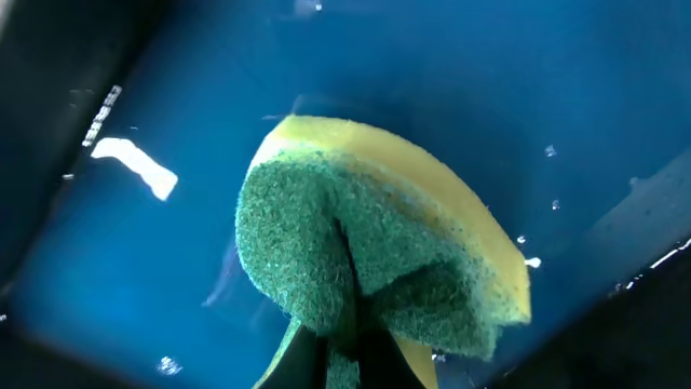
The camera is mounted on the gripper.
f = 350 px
State how much farther from the camera the point at [17, 285] is than the point at [288, 95]. A rough figure will do. Along the optical axis, the point at [17, 285] is offset behind the point at [288, 95] by 2 cm.
Give the depth of the point at [186, 166] relative to the camera. A rough figure will do. The point at [186, 166] lies at roughly 11 cm from the camera.
For this image, determine the depth of the point at [256, 55]. A rough figure will do. The depth at the point at [256, 55] is 10 cm.
How far does the point at [195, 191] lie from the point of view of this shot? A rough figure will do. The z-distance from the camera to the point at [195, 191] is 11 cm.
In the actual world, the point at [195, 191] is how far from the point at [288, 95]? A rough figure will do. The distance separating the point at [195, 191] and the point at [288, 95] is roughly 4 cm.
Where along the depth axis is the point at [168, 49], counting from the camera? A rough figure will do. The point at [168, 49] is at a depth of 10 cm.
In the actual world, the point at [190, 202] is how far from the point at [256, 55]? A rough figure will do. The segment joining the point at [190, 202] and the point at [256, 55] has a length of 5 cm.
